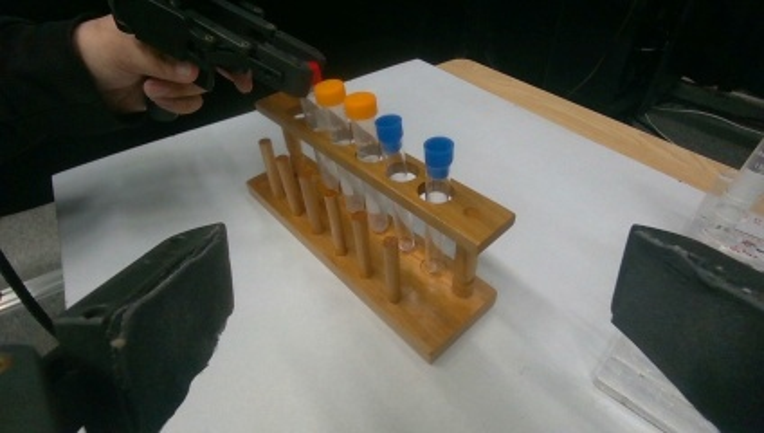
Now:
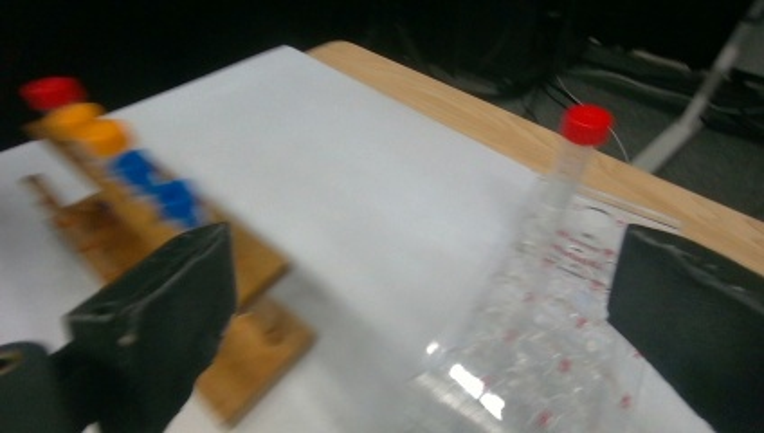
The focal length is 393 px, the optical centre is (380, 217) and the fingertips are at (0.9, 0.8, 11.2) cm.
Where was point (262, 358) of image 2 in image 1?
[457, 306]
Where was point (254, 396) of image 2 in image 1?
[452, 337]
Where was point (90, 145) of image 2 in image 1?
[343, 110]
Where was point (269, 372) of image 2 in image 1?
[464, 319]
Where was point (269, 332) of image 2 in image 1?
[466, 285]
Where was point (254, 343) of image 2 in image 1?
[449, 294]
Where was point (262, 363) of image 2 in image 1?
[458, 310]
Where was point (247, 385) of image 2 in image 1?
[450, 325]
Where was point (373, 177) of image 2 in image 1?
[522, 174]
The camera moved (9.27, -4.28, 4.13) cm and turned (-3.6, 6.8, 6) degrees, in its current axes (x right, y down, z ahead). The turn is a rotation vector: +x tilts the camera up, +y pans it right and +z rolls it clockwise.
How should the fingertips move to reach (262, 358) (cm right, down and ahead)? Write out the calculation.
Match in image 1: (457, 306)
Lens distortion: small
Corrected for the turn = (457, 306) rotated by (3.6, -6.8, -6) degrees = (416, 273)
Shift in x = 416 - 262 = 154 px
Pixels from centre = 416 - 380 = 36 px
Depth = (focal length * move right - pixels from centre * move ahead) / shift = (393 * 9.27 - 36 * 4.13) / 154 = (3643.11 - 148.68) / 154 = 3494.43 / 154 = 22.7 cm
Right of the camera = (x - centre x) * depth / focal length = (262 - 380) * 22.7 / 393 = -6.8 cm
Down from the camera = (y - centre y) * depth / focal length = (358 - 217) * 22.7 / 393 = 8.1 cm
From the fingertips = (right, down, depth) - fingertips = (-6.8, 8.1, 22.7) - (0.9, 0.8, 11.2) = (-7.7, 7.3, 11.5) cm
If I closed now, would that point be between the fingertips? no
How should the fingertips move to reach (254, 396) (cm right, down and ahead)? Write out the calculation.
Match in image 1: (452, 337)
Lens distortion: small
Corrected for the turn = (452, 337) rotated by (3.6, -6.8, -6) degrees = (414, 303)
Shift in x = 414 - 254 = 160 px
Pixels from centre = 414 - 380 = 34 px
Depth = (focal length * move right - pixels from centre * move ahead) / shift = (393 * 9.27 - 34 * 4.13) / 160 = (3643.11 - 140.42) / 160 = 3502.69 / 160 = 21.9 cm
Right of the camera = (x - centre x) * depth / focal length = (254 - 380) * 21.9 / 393 = -7.0 cm
Down from the camera = (y - centre y) * depth / focal length = (396 - 217) * 21.9 / 393 = 10.0 cm
From the fingertips = (right, down, depth) - fingertips = (-7.0, 10.0, 21.9) - (0.9, 0.8, 11.2) = (-7.9, 9.2, 10.7) cm
If I closed now, would that point be between the fingertips? no
